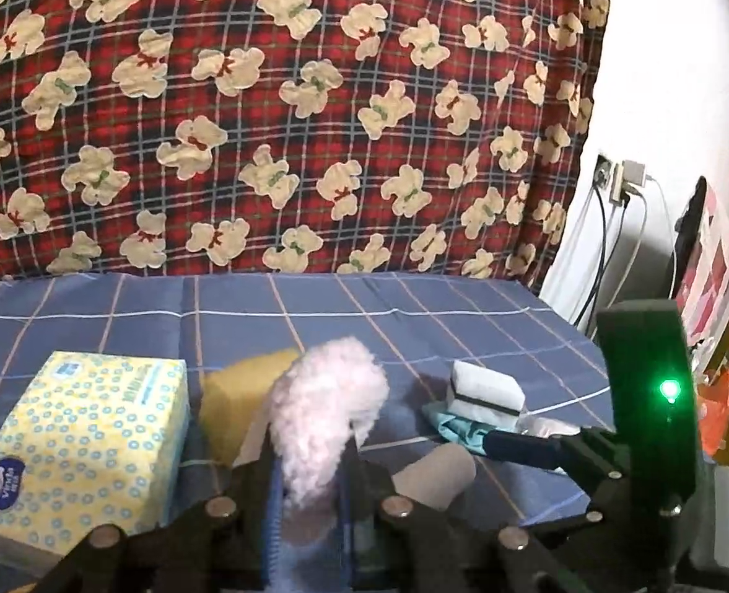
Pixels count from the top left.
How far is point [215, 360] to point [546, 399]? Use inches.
approximately 12.5 in
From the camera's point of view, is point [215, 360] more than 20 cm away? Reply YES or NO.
YES
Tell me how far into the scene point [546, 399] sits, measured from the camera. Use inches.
approximately 13.5 in
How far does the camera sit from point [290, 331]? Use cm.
approximately 35.5 cm
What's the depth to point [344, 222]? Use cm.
approximately 49.3 cm
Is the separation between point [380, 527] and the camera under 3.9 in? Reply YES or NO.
YES
